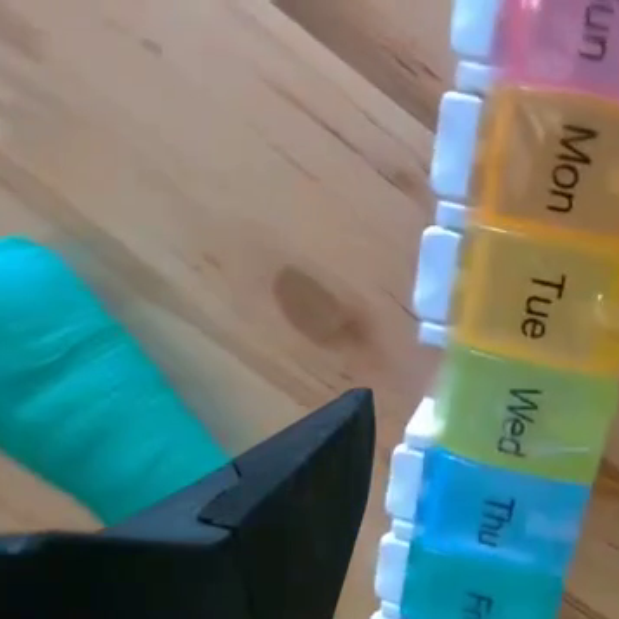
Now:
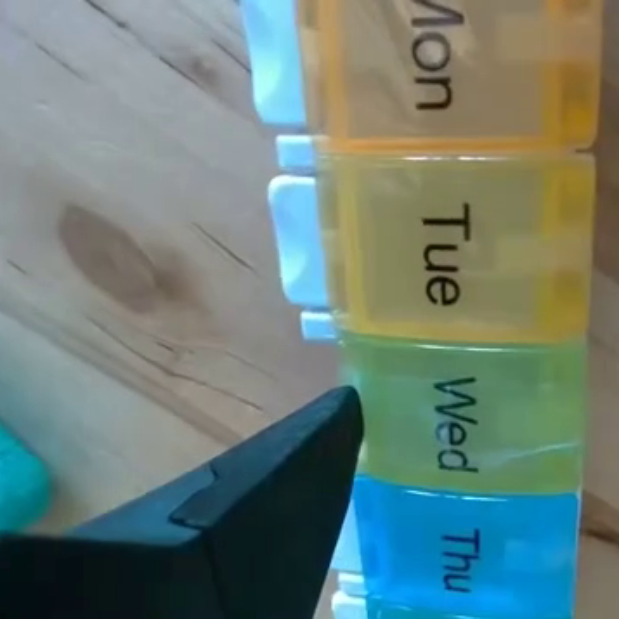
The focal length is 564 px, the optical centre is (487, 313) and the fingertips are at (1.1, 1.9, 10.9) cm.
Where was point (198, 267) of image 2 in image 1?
[378, 319]
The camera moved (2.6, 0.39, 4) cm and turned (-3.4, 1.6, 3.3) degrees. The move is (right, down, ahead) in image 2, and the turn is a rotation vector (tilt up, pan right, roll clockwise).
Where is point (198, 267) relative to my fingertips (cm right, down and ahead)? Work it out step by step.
In image 1: (378, 319)
Lens distortion: small
Corrected for the turn = (378, 319) rotated by (3.4, -1.6, -3.3) degrees = (361, 292)
Disparity in x = 361 - 198 = 163 px
Pixels from centre = 361 - 487 = -126 px
Depth = (focal length · move right - pixels from centre · move ahead) / disparity = (564 · 2.6 - (-126) · 4) / 163 = (1466.4 - (-504)) / 163 = 1970.4 / 163 = 12.1 cm
Right of the camera = (x - centre x) · depth / focal length = (198 - 487) · 12.1 / 564 = -6.2 cm
Down from the camera = (y - centre y) · depth / focal length = (267 - 313) · 12.1 / 564 = -1.0 cm
Offset = (right, down, depth) - fingertips = (-6.2, -1.0, 12.1) - (1.1, 1.9, 10.9) = (-7.3, -2.9, 1.2) cm
Between the fingers? no
